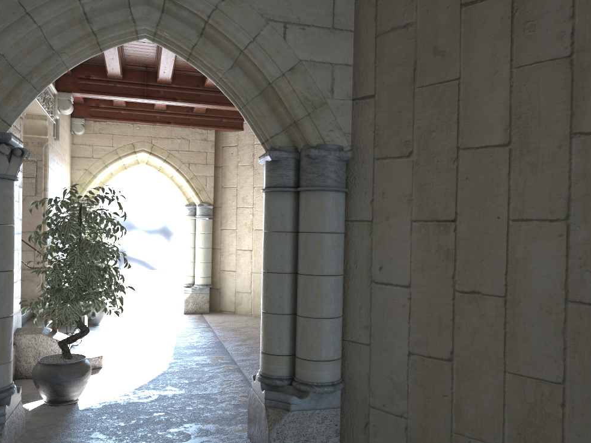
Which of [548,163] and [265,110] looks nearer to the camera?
[548,163]

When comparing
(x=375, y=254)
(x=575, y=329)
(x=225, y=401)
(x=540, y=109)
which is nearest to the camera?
(x=575, y=329)

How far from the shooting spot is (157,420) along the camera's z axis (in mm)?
3532

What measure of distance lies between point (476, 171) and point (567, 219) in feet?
1.53

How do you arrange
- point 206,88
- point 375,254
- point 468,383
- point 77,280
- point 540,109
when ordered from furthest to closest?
point 206,88
point 77,280
point 375,254
point 468,383
point 540,109

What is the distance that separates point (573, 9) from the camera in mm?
2234

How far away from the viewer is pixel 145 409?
3.76 m

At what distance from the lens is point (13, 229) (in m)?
2.71

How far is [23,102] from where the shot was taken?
2.69m

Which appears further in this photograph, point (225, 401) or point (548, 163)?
point (225, 401)

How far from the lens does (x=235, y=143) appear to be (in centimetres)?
863

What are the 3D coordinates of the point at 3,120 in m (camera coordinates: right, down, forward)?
(-1.45, -0.50, 2.66)

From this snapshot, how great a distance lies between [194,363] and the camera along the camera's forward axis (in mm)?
5130

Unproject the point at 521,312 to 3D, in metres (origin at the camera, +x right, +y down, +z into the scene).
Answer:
(0.99, 0.40, 2.32)

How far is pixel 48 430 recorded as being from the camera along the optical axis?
3.30 m

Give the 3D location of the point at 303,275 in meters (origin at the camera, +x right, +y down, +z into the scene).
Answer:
(0.05, 0.30, 2.91)

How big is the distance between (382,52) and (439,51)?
358mm

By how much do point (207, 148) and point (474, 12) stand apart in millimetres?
6387

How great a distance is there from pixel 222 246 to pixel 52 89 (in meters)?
3.58

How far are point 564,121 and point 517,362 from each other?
3.43ft

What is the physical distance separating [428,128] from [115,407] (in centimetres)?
288

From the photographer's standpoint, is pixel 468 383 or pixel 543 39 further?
pixel 468 383

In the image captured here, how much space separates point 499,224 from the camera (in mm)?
2411
